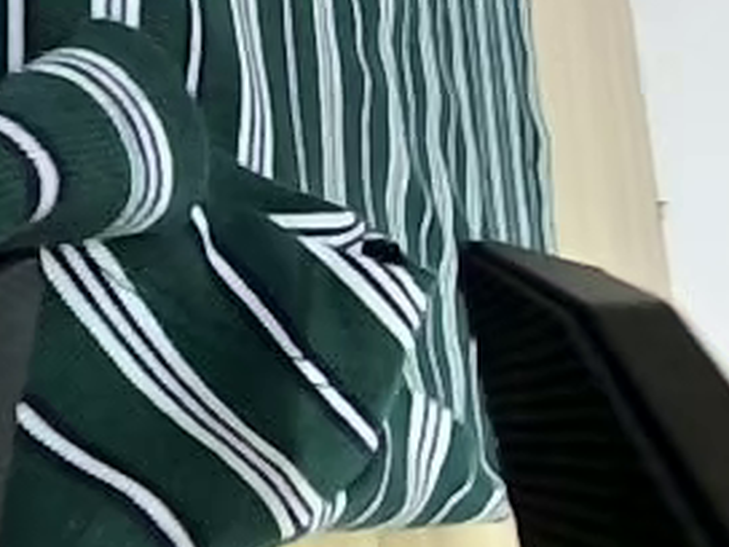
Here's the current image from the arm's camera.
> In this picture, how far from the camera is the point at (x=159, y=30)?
13.9 centimeters or so.
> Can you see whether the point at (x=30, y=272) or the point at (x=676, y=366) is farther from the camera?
The point at (x=30, y=272), it's more distant.
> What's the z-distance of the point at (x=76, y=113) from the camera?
The camera is 10.2 centimeters from the point at (x=76, y=113).
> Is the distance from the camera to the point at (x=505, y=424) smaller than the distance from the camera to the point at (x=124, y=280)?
Yes
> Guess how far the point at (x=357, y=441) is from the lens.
The depth is 15.4 centimeters.
